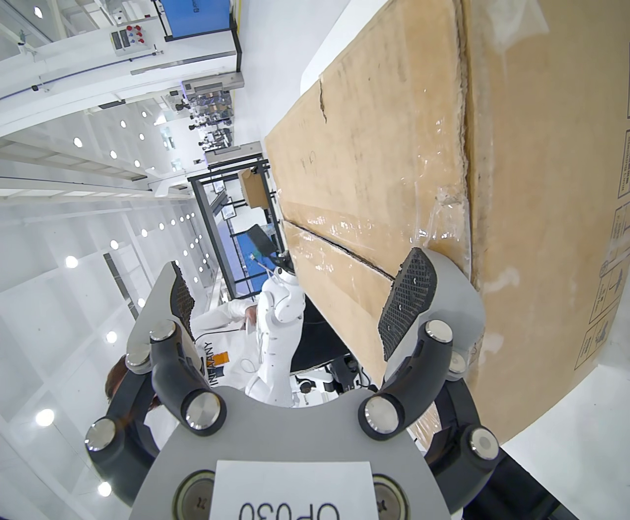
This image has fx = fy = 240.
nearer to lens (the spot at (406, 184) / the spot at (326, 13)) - The spot at (406, 184)
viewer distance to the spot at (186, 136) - 5.44 m
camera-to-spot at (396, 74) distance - 0.09 m
